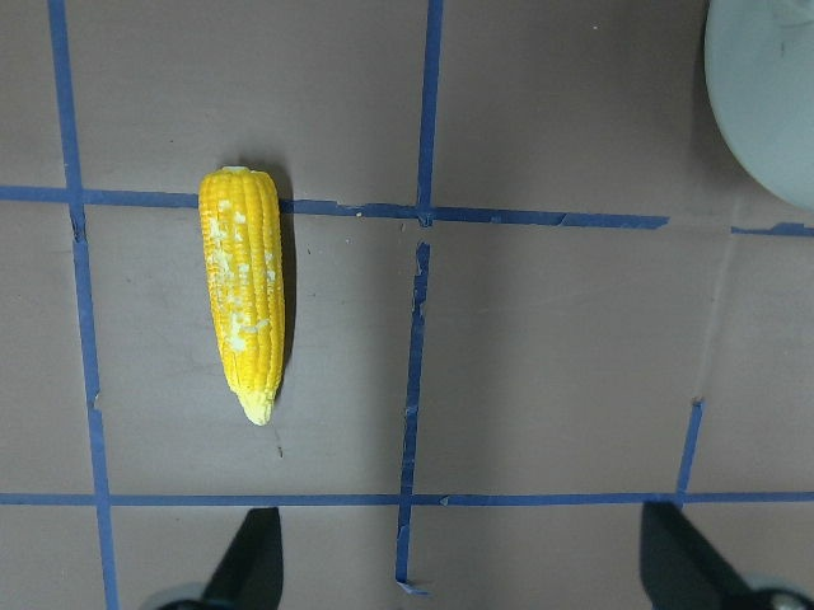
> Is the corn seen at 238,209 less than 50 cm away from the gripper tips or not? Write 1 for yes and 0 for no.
1
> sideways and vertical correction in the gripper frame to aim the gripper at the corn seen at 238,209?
12.1 cm left, 9.5 cm up
